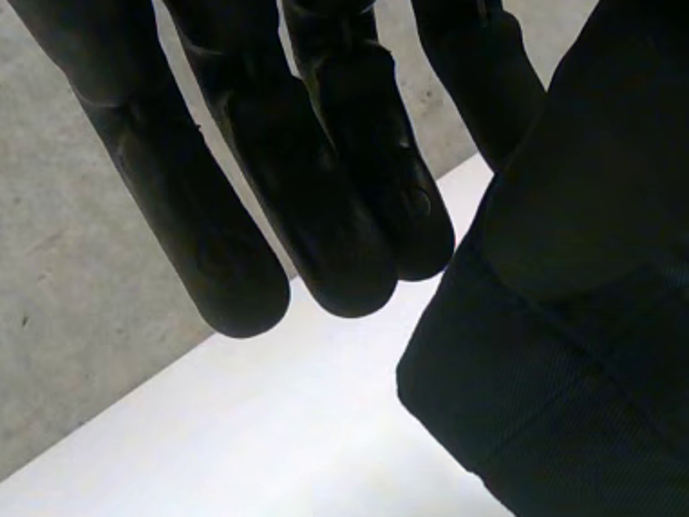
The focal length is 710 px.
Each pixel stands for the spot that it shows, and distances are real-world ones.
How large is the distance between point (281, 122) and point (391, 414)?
0.915 feet

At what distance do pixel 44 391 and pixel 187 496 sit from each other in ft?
0.82

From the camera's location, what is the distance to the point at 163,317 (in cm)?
65.1

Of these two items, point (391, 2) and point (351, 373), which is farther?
point (391, 2)

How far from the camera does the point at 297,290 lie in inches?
25.89

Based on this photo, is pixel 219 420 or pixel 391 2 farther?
pixel 391 2

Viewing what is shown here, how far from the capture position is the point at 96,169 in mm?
616

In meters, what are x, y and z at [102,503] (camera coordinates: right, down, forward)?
(-0.161, 0.164, 0.480)

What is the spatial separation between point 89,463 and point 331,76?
19.00 inches

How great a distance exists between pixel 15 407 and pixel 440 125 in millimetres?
467

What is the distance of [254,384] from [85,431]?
7.28 inches

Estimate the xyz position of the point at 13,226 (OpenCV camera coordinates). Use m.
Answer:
(-0.259, -0.023, 0.598)

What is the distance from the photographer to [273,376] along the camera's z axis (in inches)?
20.30

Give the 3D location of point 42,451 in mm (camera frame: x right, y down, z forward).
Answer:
(-256, 165, 624)

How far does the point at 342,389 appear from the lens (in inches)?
17.49

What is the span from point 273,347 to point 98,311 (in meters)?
0.17

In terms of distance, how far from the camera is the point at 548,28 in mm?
767

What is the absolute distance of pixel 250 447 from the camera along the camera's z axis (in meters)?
0.44

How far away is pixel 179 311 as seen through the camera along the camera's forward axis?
65.5 cm

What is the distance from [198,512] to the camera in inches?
15.98
